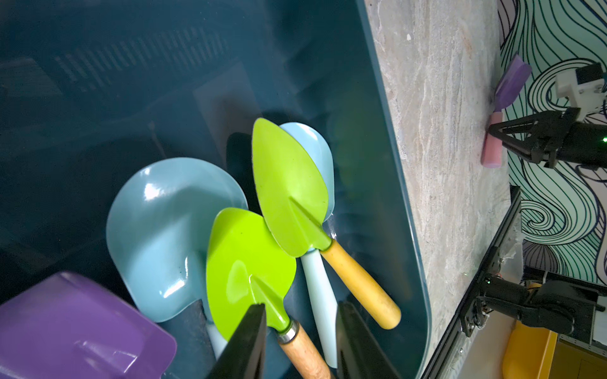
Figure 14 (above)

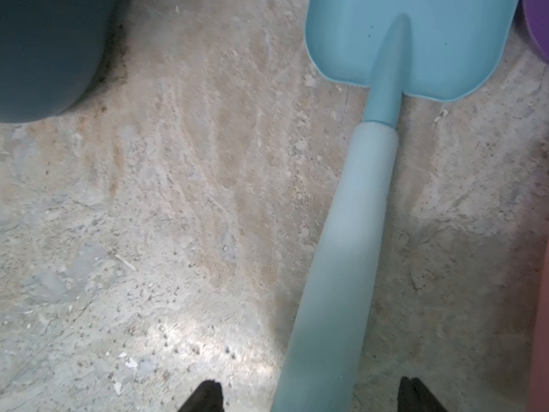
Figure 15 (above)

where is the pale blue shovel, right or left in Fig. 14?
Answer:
left
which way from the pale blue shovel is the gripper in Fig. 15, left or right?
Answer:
left
